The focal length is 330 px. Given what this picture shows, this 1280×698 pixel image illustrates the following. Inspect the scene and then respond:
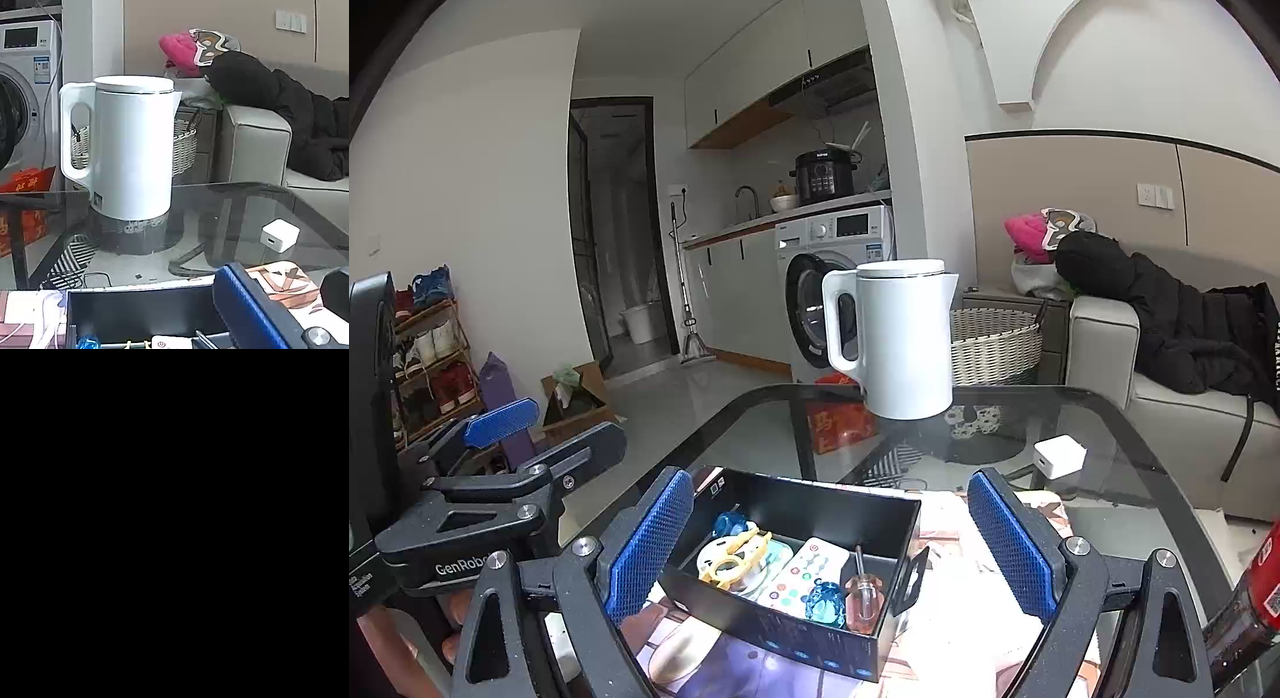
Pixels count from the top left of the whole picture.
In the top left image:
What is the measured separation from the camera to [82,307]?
0.869 feet

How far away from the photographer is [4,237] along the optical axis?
443mm

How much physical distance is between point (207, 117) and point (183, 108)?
107mm

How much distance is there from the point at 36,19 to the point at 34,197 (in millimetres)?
919

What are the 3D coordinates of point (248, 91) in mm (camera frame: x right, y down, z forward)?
(281, -293, 1174)

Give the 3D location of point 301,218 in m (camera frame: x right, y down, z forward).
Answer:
(0.248, 0.081, 0.600)

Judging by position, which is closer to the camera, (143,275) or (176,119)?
(143,275)

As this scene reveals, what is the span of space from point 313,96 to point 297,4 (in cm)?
55.7

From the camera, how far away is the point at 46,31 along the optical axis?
1.108 meters

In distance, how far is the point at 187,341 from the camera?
29.5 centimetres

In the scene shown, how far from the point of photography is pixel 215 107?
134.5cm

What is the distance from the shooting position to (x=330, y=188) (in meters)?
1.016

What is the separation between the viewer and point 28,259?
0.404 meters

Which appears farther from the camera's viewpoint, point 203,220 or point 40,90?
point 40,90

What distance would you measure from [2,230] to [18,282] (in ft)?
0.454

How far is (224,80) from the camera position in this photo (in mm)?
1193

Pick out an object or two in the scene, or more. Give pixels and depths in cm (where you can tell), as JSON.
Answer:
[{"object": "small white charger", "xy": [280, 235], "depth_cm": 49.3}, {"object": "white kettle", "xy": [133, 149], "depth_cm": 50.7}, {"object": "glass counter", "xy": [239, 208]}]

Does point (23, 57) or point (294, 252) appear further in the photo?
point (23, 57)
